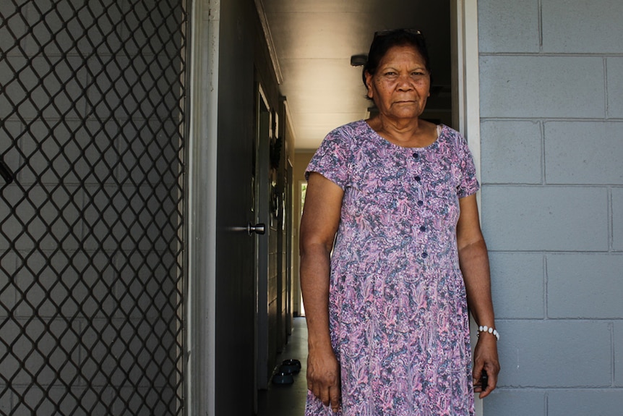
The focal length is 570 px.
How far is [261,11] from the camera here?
367 centimetres

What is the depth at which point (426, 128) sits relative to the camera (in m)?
1.61

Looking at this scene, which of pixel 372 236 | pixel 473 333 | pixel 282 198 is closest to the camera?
pixel 372 236

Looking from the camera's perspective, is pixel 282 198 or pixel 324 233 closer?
pixel 324 233

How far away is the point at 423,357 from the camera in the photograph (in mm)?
1391

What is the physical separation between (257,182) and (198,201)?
234cm

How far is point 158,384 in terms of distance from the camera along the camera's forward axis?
1.92 meters

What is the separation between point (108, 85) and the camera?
197 centimetres

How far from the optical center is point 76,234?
6.18 feet

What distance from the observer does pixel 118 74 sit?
6.43 ft

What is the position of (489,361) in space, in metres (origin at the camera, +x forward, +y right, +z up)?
(1.54, 0.48, -0.41)

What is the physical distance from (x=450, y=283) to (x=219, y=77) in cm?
108

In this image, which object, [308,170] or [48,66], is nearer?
[308,170]

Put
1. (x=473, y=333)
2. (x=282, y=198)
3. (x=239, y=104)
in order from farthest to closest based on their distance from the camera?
1. (x=282, y=198)
2. (x=239, y=104)
3. (x=473, y=333)

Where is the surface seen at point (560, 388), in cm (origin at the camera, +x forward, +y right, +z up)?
(174, 76, -55)

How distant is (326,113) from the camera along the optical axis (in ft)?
21.9

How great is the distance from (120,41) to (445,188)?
1.17 meters

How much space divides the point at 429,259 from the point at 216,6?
1168mm

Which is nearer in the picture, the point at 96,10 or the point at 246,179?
the point at 96,10

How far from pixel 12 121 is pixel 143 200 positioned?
551mm

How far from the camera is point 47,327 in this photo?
1543 millimetres

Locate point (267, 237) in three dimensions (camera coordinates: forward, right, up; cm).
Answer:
(457, -35, -24)

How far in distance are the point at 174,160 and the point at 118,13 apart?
575mm
